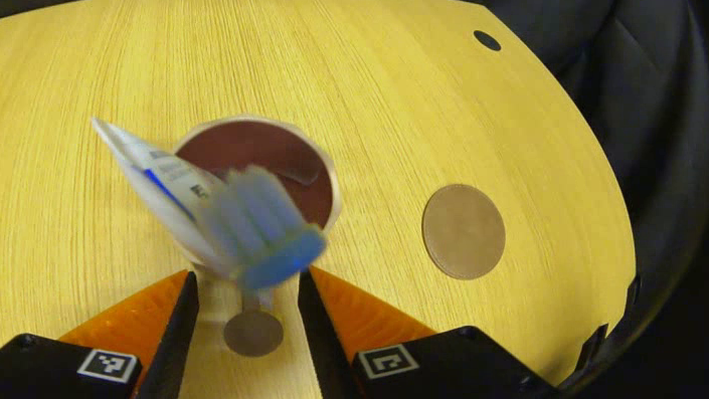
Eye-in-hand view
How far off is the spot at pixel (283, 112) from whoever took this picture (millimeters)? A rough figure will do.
248
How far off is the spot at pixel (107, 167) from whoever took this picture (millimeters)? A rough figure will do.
180
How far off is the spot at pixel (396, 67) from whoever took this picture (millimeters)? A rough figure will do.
318
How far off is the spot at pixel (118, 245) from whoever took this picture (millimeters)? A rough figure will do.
165
